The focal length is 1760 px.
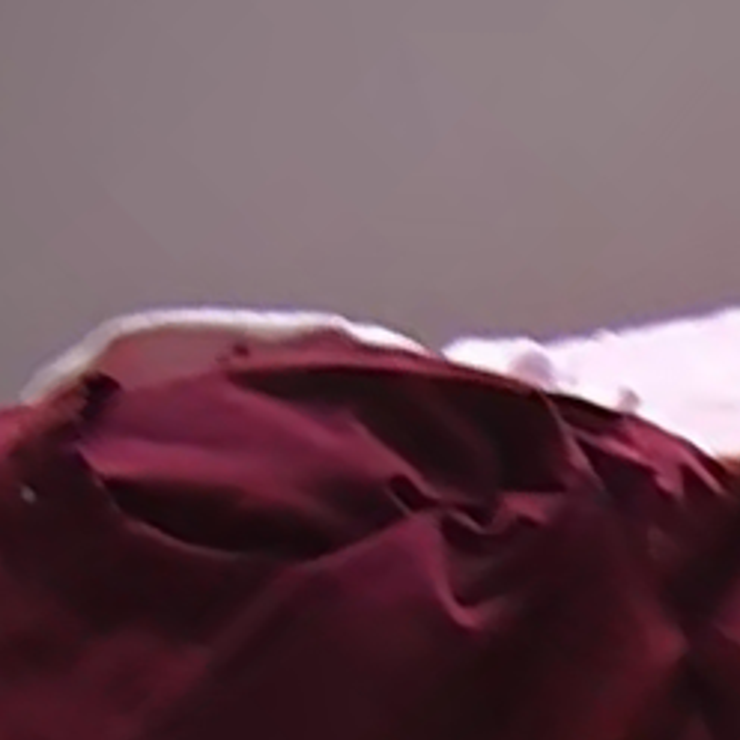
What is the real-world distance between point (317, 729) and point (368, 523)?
0.306 feet

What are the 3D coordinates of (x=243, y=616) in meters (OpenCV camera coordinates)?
(-0.052, 0.101, 0.713)

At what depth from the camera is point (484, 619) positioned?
2.387 feet

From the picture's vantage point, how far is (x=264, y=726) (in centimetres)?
68.7

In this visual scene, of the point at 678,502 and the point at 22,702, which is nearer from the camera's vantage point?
the point at 22,702

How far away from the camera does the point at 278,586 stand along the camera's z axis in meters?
0.723

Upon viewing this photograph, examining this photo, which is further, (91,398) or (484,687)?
(91,398)

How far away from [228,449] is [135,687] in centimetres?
12.8

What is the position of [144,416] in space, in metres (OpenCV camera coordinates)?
(-0.106, 0.022, 0.819)

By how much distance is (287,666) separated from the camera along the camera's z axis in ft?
2.292

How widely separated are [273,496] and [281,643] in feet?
0.248

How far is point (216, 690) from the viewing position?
2.276 ft

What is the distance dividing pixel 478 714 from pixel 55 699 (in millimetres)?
171

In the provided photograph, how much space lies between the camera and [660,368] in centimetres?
115.5

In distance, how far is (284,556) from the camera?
737mm

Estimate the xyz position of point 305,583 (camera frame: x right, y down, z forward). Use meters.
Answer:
(-0.027, 0.088, 0.722)

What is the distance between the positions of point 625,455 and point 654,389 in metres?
0.271

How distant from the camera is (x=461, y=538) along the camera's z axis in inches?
29.22

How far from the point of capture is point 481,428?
2.680 ft

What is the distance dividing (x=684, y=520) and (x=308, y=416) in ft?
0.685
